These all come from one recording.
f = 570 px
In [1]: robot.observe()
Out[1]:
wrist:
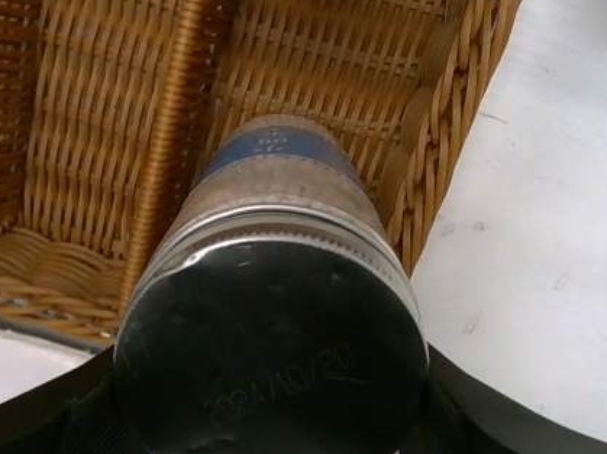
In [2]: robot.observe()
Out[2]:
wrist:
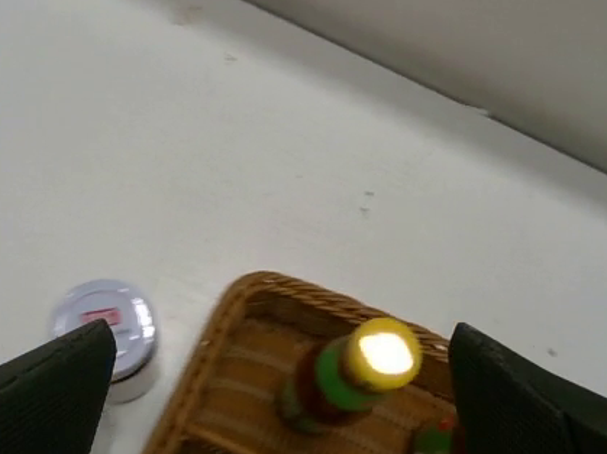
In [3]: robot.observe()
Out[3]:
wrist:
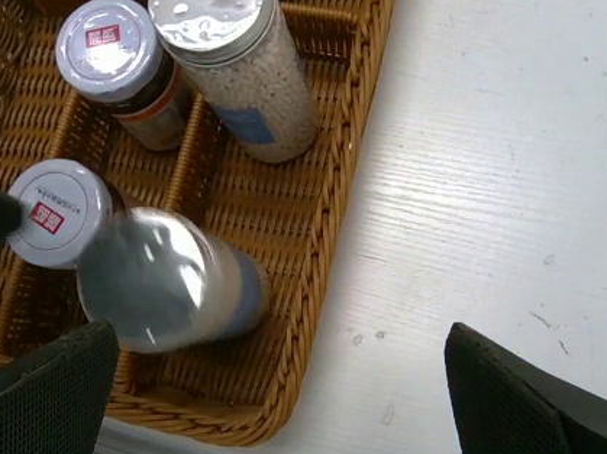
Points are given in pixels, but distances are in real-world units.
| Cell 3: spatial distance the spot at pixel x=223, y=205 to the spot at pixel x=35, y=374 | 0.30 m |
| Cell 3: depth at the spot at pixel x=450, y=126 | 0.40 m |
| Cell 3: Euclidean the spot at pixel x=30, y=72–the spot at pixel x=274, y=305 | 0.27 m |
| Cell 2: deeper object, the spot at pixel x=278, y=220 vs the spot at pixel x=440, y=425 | the spot at pixel x=278, y=220 |
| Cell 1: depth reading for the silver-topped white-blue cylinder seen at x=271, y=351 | 0.10 m |
